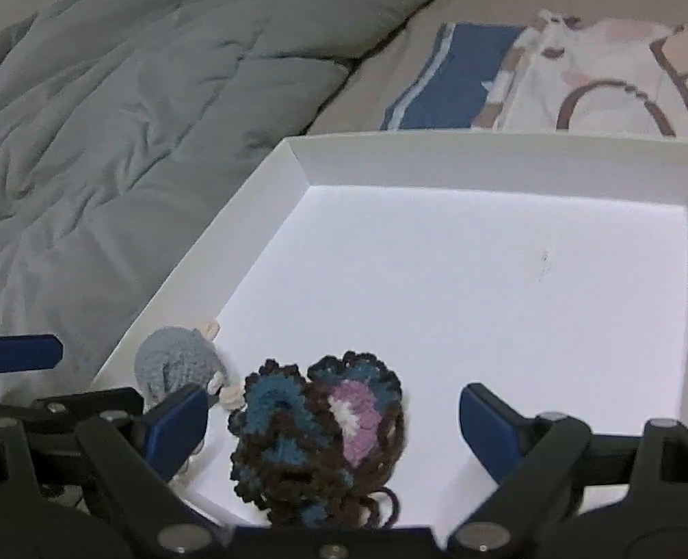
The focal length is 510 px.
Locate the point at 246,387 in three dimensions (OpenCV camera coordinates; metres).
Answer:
(-0.046, 0.052, 0.236)

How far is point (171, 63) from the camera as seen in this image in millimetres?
437

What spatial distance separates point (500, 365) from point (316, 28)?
0.416 metres

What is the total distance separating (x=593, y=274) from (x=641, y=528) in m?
0.236

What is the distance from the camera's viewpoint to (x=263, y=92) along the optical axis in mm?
454

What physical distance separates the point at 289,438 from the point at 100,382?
0.147 m

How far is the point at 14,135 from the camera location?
460mm

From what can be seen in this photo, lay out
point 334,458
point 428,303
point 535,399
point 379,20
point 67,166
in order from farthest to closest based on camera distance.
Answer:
point 379,20, point 67,166, point 428,303, point 535,399, point 334,458

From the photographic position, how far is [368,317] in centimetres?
30.8

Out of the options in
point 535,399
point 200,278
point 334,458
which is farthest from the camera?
point 200,278

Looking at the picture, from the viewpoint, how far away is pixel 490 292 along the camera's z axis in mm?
285

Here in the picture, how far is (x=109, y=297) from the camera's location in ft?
1.115

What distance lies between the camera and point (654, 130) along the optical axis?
31.9 cm

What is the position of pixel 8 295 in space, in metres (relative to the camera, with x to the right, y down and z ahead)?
(-0.250, 0.014, 0.321)

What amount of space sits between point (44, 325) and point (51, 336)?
9.6 centimetres

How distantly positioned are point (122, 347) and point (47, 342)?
0.246 feet

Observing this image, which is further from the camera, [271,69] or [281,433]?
[271,69]

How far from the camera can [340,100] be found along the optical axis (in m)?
0.529

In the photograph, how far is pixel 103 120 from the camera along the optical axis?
43.2 centimetres

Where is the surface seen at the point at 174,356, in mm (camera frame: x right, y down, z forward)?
(-97, 45, 279)

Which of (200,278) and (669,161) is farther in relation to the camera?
(200,278)

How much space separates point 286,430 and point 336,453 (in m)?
0.024
